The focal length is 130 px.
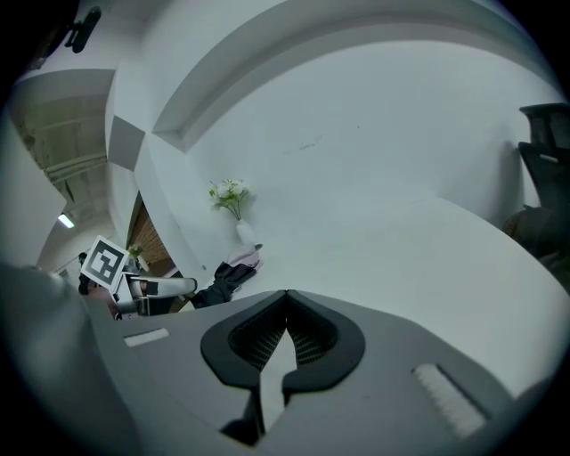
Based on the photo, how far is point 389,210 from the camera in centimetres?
37.2

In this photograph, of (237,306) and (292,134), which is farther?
(292,134)

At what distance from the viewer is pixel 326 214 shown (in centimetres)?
46.3

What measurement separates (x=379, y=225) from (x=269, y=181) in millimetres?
396

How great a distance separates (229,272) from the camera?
28.7cm

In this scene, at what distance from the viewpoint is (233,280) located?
299 millimetres

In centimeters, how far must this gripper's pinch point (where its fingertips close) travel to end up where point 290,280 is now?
18.6

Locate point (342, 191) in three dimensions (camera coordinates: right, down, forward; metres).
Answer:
(0.184, -0.115, 0.416)

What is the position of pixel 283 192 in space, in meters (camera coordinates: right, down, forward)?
(-0.010, -0.122, 0.488)

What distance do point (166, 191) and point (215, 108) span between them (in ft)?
1.40

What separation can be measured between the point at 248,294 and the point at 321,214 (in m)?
0.34

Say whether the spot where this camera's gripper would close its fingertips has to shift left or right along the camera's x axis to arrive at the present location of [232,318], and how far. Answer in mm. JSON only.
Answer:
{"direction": "left", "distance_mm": 24}

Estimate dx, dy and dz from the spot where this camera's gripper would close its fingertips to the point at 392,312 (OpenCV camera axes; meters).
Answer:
(0.145, 0.059, 0.023)

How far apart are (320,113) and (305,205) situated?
1.016ft

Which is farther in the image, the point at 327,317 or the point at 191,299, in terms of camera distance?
the point at 191,299

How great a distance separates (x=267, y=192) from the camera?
0.51 metres

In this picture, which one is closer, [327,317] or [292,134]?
[327,317]

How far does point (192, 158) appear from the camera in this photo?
0.57m

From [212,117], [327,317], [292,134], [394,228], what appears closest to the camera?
[327,317]

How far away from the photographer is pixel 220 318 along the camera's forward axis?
6.5cm

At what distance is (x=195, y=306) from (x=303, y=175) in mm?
470

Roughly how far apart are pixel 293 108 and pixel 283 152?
0.508 ft

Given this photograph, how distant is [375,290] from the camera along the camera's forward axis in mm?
172

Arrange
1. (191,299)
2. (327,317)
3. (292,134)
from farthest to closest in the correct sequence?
(292,134) > (191,299) > (327,317)

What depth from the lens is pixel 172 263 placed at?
40.66 inches

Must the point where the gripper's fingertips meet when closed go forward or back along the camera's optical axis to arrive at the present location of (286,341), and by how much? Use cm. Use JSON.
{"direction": "forward", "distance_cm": 4.7}

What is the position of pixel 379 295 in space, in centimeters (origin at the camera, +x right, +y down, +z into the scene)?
(13.7, 10.2, 16.2)
